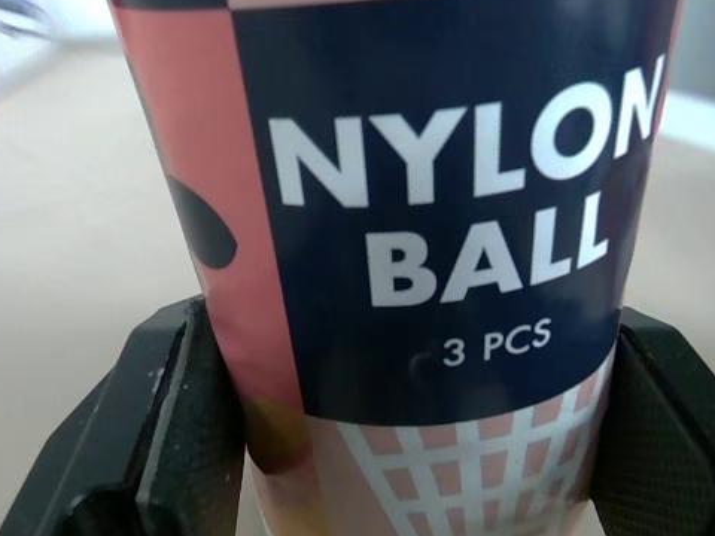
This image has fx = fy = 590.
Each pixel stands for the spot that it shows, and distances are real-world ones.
point (352, 431) / point (306, 506) distance: 0.018 m
point (303, 450) observed depth: 0.069 m
range to point (621, 361): 0.074 m
closest between point (9, 6) and point (297, 378): Point (297, 378)
3D dist point (621, 361) to point (303, 450): 0.041 m
